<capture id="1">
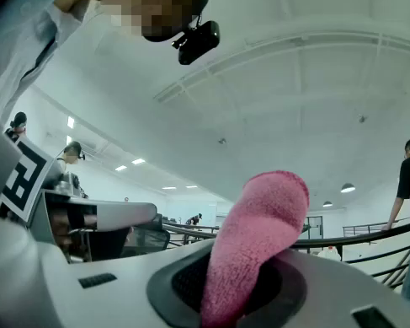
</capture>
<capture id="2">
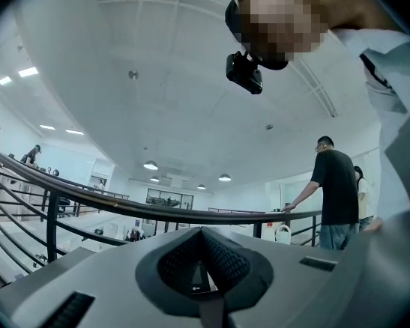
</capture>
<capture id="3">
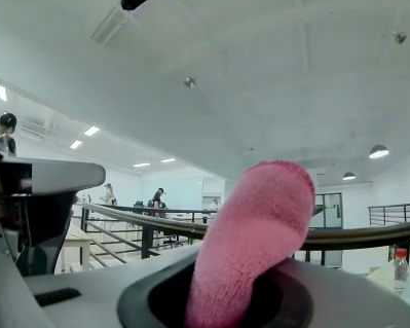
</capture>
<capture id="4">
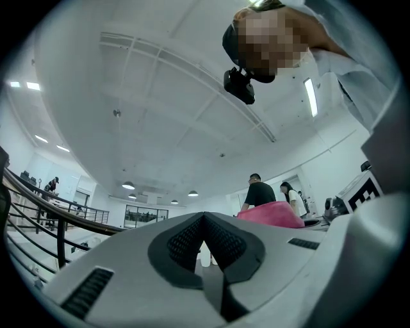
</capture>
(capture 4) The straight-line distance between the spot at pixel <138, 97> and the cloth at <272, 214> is 3.08 m.
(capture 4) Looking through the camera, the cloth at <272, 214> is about 0.15 m away.
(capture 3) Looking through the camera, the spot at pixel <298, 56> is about 2.15 m away.
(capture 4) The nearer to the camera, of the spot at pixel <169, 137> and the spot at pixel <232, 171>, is the spot at pixel <169, 137>.
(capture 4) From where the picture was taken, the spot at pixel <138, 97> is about 1.88 m away.
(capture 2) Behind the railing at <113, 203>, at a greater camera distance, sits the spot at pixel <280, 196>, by 4.26 m.
